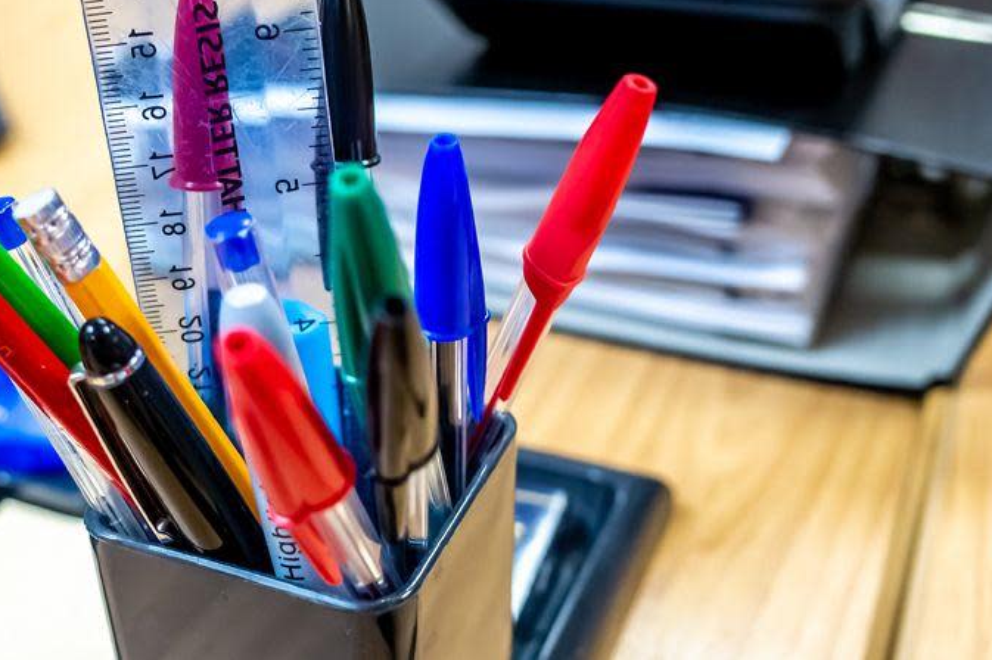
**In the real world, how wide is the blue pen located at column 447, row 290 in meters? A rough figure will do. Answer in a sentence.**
In reality, the blue pen located at column 447, row 290 is 0.01 m wide.

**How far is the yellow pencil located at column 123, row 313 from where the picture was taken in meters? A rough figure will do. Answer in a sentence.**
The yellow pencil located at column 123, row 313 sits 0.30 m from the camera.

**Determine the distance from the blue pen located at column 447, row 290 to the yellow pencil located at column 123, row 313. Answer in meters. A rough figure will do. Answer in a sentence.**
The estimated distance from the yellow pencil located at column 123, row 313 to the blue pen located at column 447, row 290 is 0.06 m.

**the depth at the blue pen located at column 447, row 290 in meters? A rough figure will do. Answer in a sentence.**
The picture puts the blue pen located at column 447, row 290 at a depth of 0.30 m.

